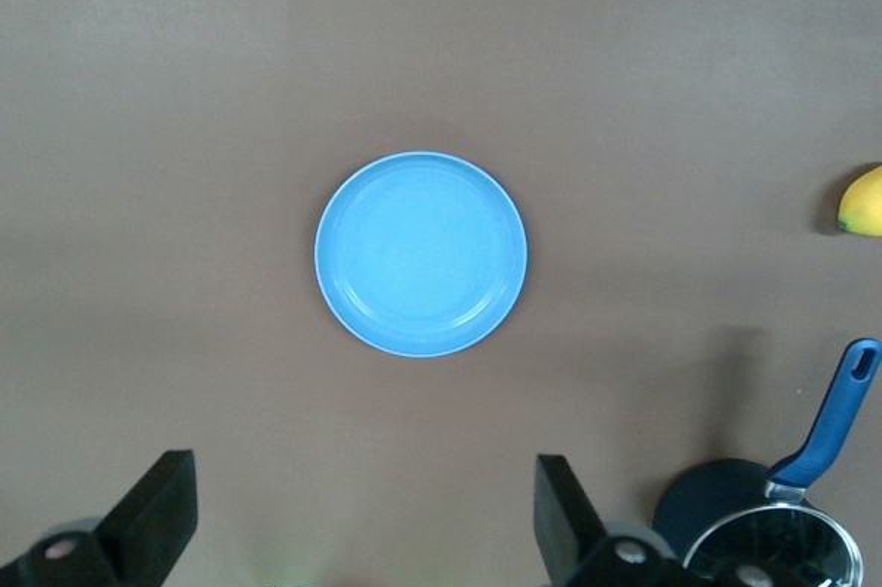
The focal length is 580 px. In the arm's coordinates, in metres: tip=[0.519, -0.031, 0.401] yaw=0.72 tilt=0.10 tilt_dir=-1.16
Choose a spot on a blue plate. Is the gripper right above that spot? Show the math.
Blue plate: pixel (422, 254)
Going straight down, the gripper lands at: (406, 232)
Offset right in the picture ≈ 0.016 m
Offset up in the picture ≈ -0.022 m
Picture right, in the arm's axes = (cos(yaw), sin(yaw)) = (cos(0.72), sin(0.72)) = (0.752, 0.659)
Picture up, in the arm's axes = (-sin(yaw), cos(yaw)) = (-0.659, 0.752)
Move = offset right × picture right + offset up × picture up = 0.016 × (0.752, 0.659) + (-0.022) × (-0.659, 0.752) = (0.027, -0.006) m
Goal = tip + move = (0.519, -0.031) + (0.027, -0.006) = (0.546, -0.037) m
Distance to move = √(0.027² + (-0.006)²) = 0.028 m
Lined up (within 0.02 m)? 0.028 ≥ 0.02, so no
